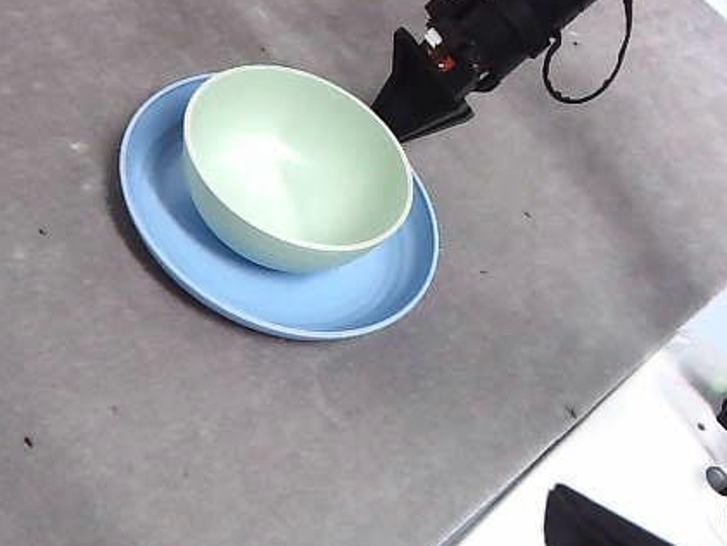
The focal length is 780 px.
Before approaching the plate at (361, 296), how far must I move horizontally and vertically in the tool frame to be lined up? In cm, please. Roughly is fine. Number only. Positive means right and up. (6, -8)
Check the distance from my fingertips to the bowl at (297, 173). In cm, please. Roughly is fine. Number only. 40
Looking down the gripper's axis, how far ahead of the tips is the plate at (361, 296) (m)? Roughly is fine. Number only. 0.34
